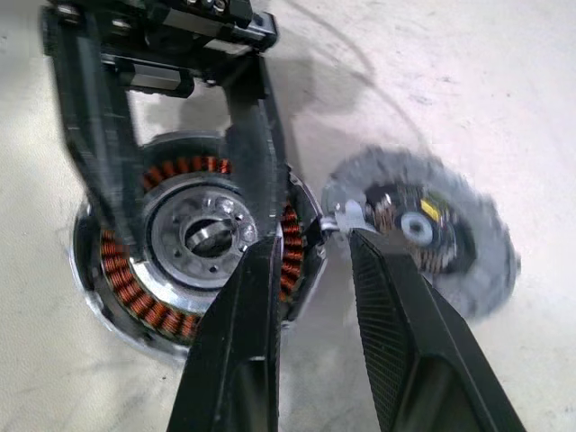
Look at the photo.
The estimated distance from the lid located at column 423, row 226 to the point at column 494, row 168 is 5 inches.
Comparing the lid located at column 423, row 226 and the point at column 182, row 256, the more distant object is the lid located at column 423, row 226.
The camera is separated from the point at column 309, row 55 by 10 inches.
